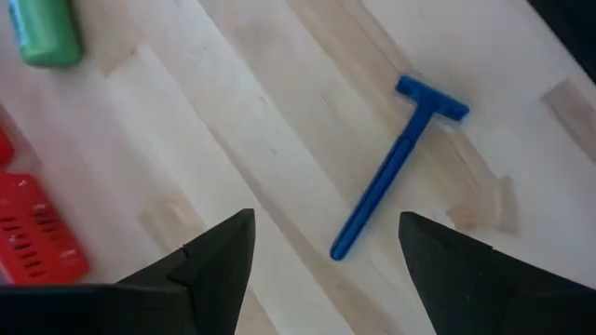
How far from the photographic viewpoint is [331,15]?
0.589ft

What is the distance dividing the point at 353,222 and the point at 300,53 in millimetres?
109

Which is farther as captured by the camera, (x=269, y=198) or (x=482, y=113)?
(x=269, y=198)

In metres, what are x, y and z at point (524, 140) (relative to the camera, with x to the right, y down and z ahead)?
(0.123, -0.017, 0.164)

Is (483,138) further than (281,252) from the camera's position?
No

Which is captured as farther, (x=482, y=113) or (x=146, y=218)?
(x=146, y=218)

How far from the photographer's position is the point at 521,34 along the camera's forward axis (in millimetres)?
160

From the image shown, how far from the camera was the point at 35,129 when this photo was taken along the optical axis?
0.772ft

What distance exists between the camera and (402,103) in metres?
0.176

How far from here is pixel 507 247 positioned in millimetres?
171

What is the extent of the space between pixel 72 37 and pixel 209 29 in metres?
0.099

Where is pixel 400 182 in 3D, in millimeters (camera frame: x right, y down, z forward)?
(60, 7, 180)

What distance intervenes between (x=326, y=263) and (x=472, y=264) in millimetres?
135

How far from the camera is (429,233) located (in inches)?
3.39

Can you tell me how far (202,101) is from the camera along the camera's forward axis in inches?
7.98

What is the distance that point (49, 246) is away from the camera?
21.3 centimetres

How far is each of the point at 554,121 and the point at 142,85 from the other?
0.255 metres
